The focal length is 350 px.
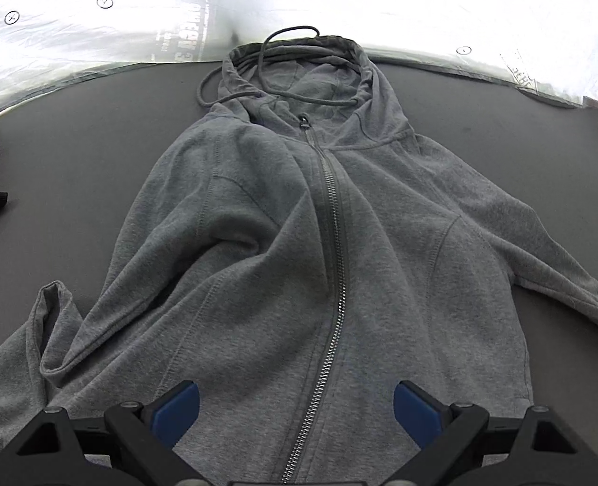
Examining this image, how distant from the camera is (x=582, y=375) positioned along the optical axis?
228 mm

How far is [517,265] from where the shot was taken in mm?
276

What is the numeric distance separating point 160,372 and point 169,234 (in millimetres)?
98

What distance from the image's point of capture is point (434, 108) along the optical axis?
0.455 meters

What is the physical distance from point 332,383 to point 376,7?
0.527 m

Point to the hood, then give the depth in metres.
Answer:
(301, 72), 0.482 metres

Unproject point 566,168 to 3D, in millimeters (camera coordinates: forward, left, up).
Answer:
(417, -401, 133)

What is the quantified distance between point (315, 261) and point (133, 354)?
139 millimetres

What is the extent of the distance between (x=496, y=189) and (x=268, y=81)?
32.8cm

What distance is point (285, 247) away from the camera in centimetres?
23.8

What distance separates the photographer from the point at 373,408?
0.215m

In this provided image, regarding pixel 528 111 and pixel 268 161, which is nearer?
pixel 268 161

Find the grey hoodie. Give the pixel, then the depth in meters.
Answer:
[325,242], 0.270 meters

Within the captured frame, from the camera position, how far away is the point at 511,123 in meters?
0.466

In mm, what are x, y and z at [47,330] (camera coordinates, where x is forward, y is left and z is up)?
(228, 206, -62)

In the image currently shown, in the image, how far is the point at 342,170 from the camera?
0.308m

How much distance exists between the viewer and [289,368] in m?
0.230

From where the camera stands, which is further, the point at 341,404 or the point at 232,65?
the point at 232,65

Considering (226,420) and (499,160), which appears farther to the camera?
(499,160)

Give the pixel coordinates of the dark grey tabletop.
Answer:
(75,147)
